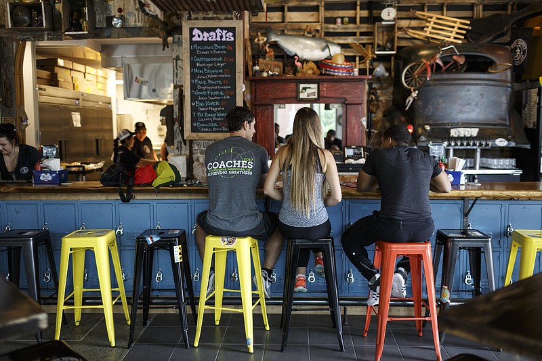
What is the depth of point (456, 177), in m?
4.055
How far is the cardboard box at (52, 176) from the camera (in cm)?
419.1
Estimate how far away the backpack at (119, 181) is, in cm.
392.6
